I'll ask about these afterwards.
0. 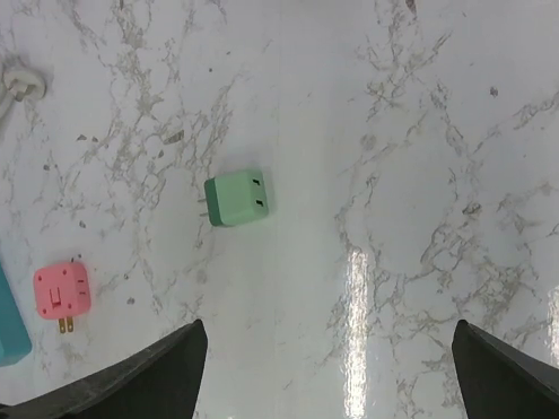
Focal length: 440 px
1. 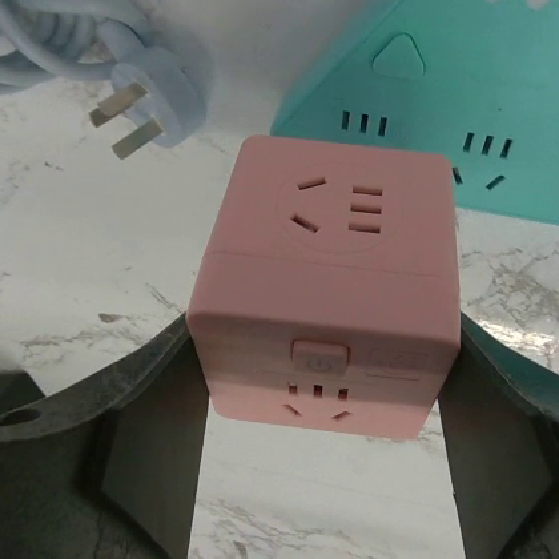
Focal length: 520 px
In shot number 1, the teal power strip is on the right.
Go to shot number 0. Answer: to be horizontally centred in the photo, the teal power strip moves right.
